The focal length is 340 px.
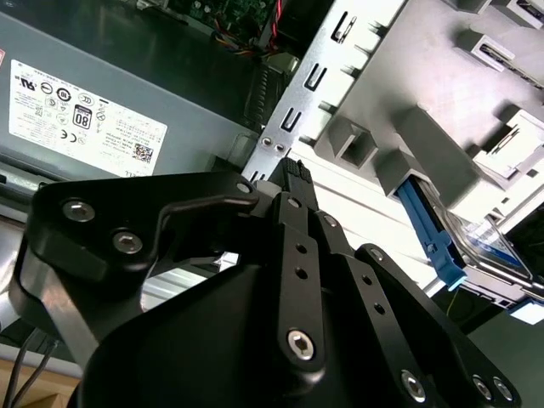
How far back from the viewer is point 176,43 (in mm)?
228

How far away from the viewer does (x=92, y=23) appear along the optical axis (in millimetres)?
186

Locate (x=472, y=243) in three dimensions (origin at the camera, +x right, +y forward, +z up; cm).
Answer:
(15.8, 26.3, -3.3)

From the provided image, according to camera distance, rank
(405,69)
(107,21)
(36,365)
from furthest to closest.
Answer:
(36,365) → (405,69) → (107,21)

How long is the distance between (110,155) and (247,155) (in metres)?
0.08

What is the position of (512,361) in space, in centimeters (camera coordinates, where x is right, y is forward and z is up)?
(117.4, 161.4, -77.4)

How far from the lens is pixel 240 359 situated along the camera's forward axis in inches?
2.53

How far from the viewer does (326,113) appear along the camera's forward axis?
0.33 m

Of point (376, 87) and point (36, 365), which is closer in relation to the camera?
point (376, 87)

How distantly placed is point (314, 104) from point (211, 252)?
85 millimetres

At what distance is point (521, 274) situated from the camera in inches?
10.35

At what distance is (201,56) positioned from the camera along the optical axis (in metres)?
0.23

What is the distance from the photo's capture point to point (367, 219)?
0.41 m

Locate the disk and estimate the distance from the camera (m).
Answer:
(430, 233), 0.270 m

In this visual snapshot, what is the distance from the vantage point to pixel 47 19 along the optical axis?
16.4cm

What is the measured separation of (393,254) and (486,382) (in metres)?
0.38

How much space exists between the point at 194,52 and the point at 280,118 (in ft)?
0.38

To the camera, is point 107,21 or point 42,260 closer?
point 42,260
